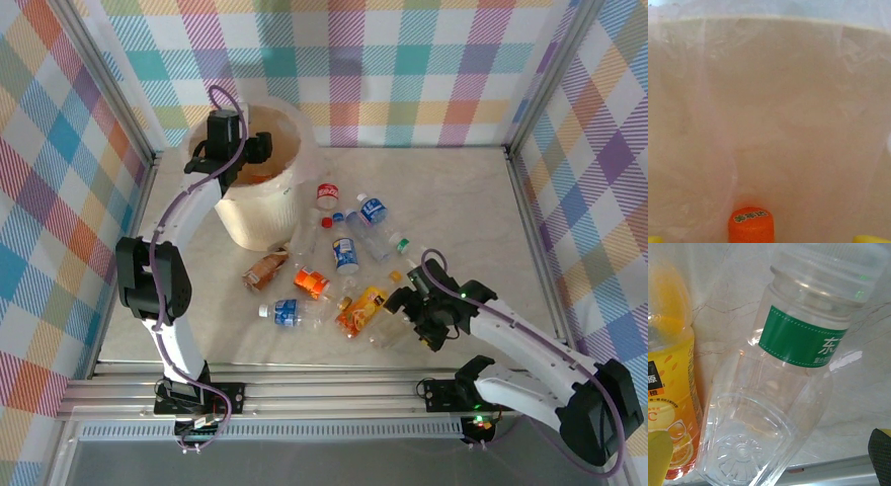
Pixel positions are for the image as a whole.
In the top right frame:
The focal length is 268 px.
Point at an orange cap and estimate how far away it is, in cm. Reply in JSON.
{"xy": [751, 231], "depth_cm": 16.4}
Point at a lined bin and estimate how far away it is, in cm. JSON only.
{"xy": [813, 121], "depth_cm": 11.5}
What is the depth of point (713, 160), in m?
0.133
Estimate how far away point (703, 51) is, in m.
0.086
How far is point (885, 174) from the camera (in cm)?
12.5
